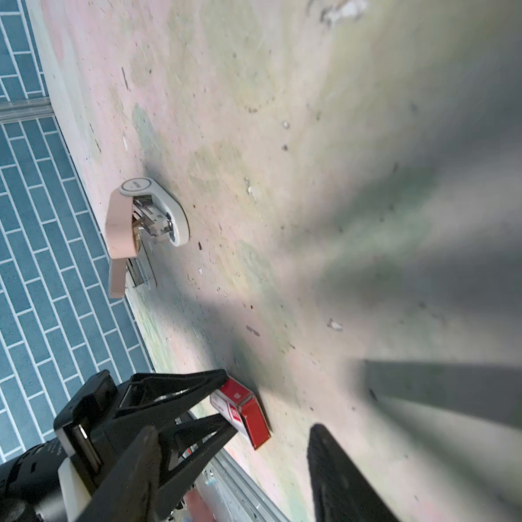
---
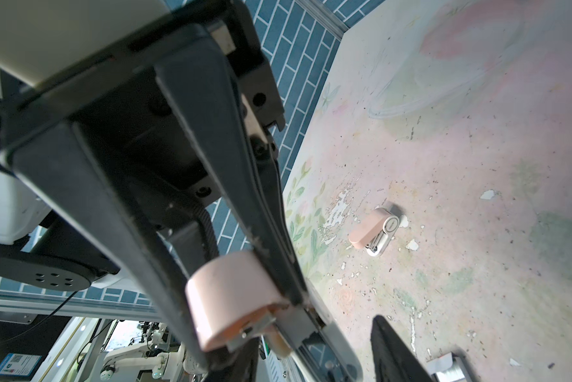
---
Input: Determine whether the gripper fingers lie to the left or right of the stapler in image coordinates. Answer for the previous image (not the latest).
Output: Right
